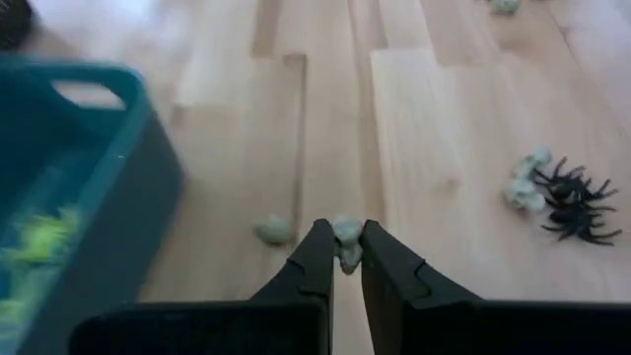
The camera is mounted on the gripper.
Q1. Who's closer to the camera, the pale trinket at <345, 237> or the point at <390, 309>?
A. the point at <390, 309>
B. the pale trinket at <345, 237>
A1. A

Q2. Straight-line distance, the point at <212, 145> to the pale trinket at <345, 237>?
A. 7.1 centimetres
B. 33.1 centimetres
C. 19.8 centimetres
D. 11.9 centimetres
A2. D

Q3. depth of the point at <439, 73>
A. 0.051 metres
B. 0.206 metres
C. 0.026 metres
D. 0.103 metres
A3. B

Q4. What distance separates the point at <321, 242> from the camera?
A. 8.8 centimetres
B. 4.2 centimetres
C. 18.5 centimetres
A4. A

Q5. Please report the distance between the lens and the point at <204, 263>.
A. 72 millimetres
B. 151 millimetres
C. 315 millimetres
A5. B

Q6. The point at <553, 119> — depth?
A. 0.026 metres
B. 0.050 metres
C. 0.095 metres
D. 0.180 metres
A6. D

